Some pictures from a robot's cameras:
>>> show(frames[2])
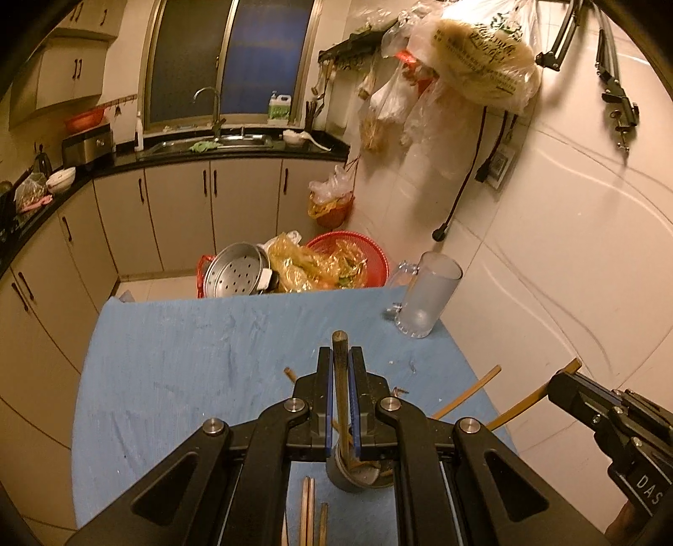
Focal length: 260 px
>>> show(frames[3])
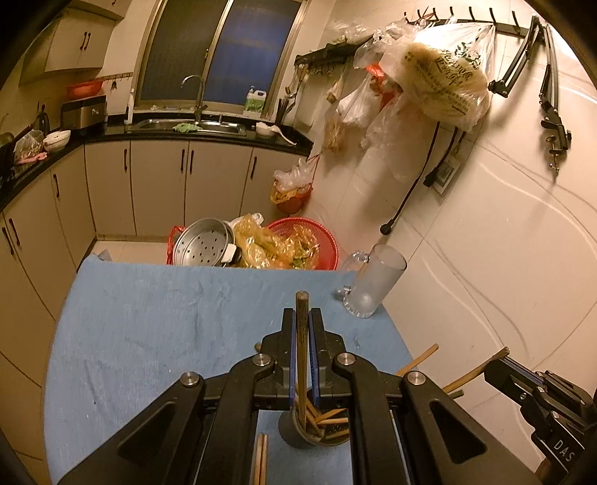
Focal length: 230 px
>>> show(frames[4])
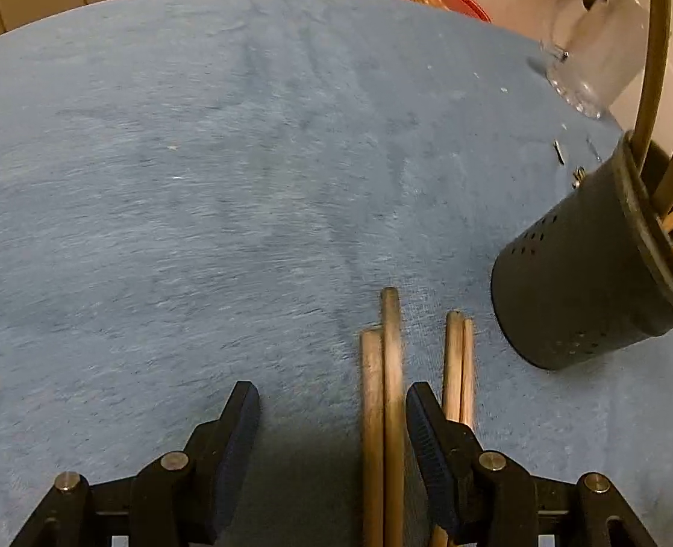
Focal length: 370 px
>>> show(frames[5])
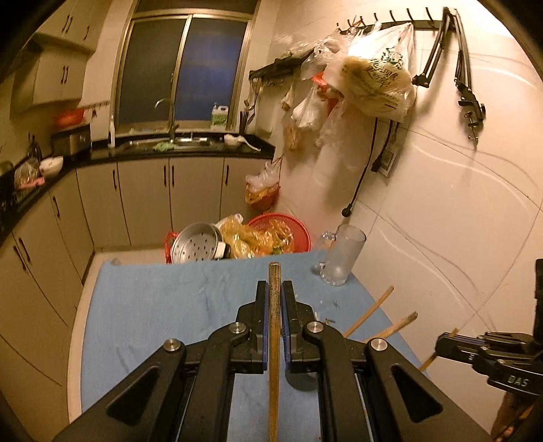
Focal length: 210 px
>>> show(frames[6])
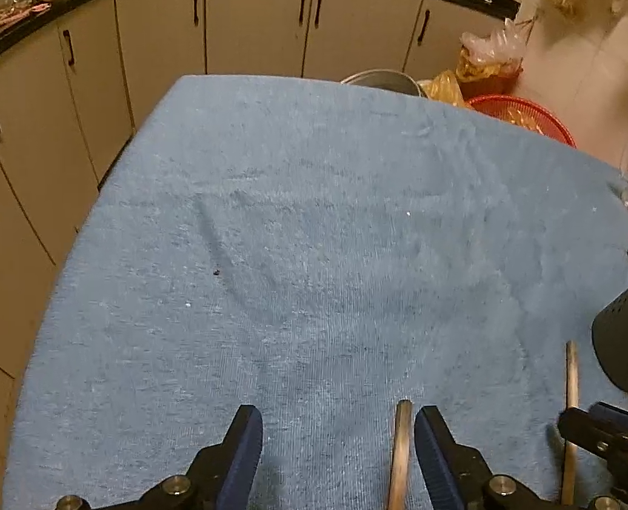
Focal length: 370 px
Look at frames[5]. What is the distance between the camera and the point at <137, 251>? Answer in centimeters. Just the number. 142
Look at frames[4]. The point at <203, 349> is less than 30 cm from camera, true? Yes.
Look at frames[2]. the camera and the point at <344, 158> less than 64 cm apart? No.
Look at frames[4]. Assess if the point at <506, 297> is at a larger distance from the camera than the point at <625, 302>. Yes.
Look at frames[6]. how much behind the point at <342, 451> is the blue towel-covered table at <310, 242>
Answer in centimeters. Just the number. 8
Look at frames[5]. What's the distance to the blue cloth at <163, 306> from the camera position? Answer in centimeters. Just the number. 38
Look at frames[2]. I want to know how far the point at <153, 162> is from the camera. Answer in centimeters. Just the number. 92
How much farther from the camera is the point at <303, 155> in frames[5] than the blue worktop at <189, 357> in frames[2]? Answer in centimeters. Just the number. 68
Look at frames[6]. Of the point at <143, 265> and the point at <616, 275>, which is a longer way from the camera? point at <616, 275>
